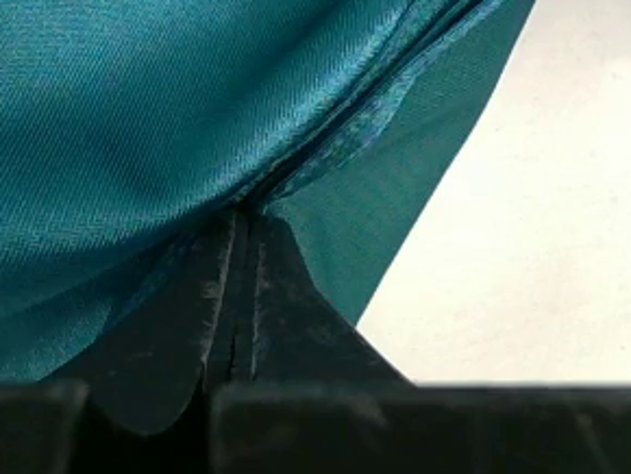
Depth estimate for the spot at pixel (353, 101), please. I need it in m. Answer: 0.147 meters.
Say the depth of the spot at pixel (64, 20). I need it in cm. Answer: 12.0 centimeters.
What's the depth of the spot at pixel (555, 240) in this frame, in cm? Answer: 22.7 centimeters.
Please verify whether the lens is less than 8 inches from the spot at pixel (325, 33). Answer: Yep.
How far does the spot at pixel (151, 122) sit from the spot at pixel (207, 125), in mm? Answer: 10 millimeters.
